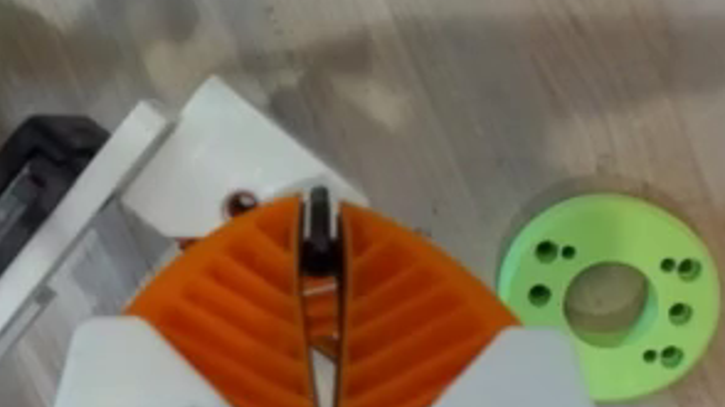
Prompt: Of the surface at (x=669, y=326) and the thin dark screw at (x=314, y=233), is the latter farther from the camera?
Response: no

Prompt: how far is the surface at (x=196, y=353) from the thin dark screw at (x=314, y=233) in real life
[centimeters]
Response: It's about 4.1 centimetres.

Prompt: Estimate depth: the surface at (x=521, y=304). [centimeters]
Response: Roughly 38.4 centimetres from the viewpoint.

